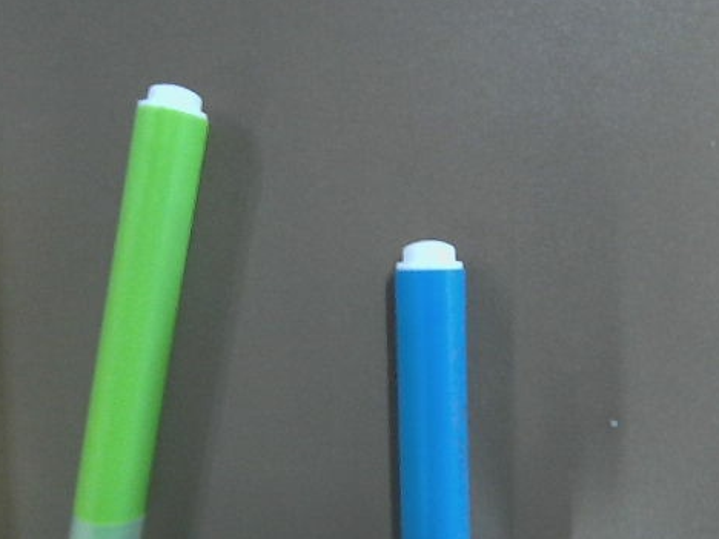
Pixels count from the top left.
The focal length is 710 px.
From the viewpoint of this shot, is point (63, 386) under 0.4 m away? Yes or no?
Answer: Yes
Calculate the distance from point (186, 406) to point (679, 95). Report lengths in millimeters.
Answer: About 138 mm
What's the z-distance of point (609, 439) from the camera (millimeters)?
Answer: About 165 mm
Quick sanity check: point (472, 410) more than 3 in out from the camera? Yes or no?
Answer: Yes
